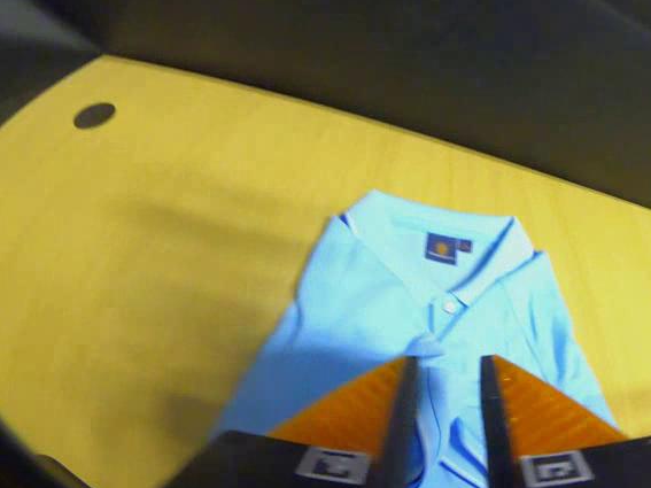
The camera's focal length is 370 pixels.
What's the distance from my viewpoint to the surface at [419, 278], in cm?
Somewhere near 28.5cm.

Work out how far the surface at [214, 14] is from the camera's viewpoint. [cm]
That's 28.7cm.

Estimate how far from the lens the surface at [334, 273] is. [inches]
About 11.3in.

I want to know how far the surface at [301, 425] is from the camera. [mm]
Roughly 99mm from the viewpoint.

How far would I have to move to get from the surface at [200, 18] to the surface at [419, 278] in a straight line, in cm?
~35.3cm

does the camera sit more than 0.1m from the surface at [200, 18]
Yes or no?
yes

